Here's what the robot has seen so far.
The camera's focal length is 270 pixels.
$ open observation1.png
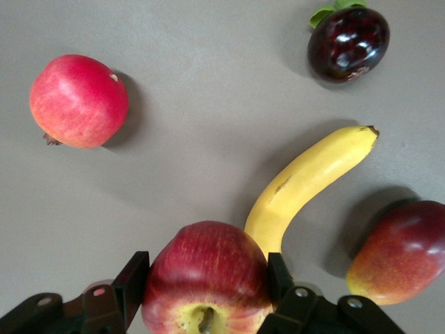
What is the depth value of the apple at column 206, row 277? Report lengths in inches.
about 5.0 inches
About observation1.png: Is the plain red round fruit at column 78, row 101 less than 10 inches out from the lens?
yes
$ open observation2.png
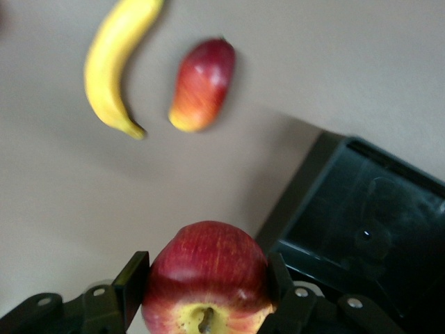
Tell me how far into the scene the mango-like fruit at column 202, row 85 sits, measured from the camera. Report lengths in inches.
about 12.3 inches
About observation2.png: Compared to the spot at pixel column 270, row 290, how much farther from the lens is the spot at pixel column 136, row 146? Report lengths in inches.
about 10.3 inches
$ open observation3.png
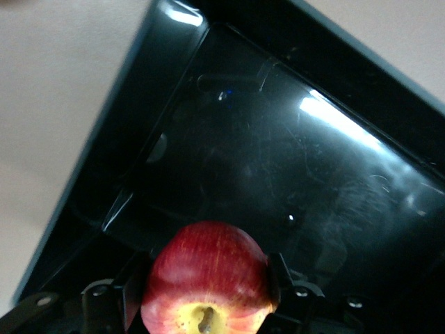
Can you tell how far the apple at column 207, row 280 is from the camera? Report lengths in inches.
about 4.9 inches
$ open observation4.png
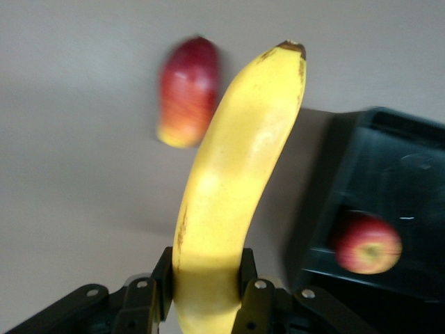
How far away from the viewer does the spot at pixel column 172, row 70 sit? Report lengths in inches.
about 10.7 inches
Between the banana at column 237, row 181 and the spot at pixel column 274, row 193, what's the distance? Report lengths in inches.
about 9.9 inches
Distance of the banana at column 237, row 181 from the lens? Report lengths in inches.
about 4.8 inches
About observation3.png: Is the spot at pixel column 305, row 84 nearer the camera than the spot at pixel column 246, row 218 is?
yes
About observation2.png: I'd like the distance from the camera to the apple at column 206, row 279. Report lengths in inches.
about 5.0 inches
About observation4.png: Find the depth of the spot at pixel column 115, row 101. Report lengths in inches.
about 13.2 inches
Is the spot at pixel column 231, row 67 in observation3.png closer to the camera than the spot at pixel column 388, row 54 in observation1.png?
yes
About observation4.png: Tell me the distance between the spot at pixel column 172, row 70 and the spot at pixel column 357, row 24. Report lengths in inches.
about 8.7 inches
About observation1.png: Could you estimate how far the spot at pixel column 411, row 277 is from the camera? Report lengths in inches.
about 9.4 inches
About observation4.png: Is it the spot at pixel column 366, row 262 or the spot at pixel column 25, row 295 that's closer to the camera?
the spot at pixel column 366, row 262
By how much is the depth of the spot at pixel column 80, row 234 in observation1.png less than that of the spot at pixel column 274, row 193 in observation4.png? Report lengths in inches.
1.9 inches
